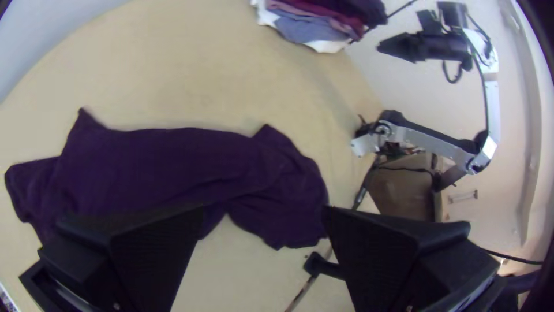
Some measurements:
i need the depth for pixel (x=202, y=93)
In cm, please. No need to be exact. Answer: 34 cm.
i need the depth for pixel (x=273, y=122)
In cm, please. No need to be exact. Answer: 39 cm.
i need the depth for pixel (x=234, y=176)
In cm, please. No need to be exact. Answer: 30 cm.
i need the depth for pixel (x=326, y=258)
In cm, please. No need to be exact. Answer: 39 cm.
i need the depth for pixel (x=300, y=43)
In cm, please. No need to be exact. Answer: 46 cm.
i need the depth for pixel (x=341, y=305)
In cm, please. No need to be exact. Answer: 39 cm.
